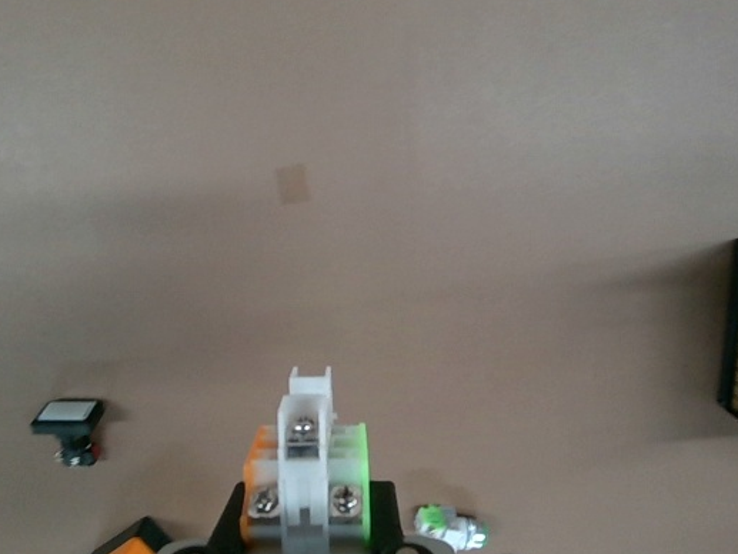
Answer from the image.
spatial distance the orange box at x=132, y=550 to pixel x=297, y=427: 441 mm
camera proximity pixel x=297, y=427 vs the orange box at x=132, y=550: pixel x=297, y=427
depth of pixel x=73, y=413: 462 mm
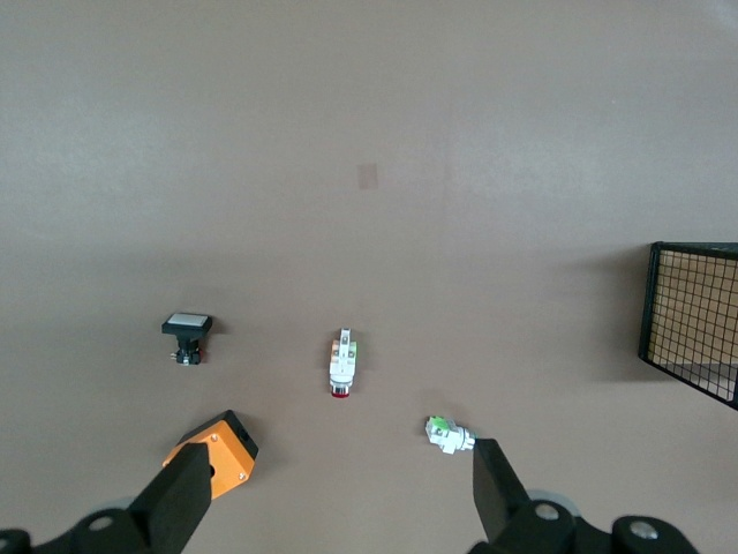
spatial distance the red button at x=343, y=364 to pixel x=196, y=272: 211 mm
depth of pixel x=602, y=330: 585 mm
